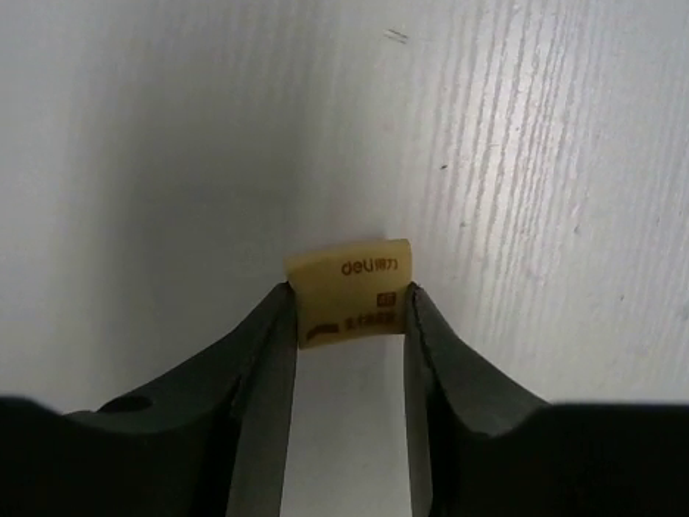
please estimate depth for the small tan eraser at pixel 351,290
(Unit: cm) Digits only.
14.1
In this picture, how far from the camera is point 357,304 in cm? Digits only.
14.2
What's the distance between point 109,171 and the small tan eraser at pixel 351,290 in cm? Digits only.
8.4
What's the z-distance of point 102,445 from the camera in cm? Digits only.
4.5
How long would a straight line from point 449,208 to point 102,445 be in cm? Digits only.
13.8
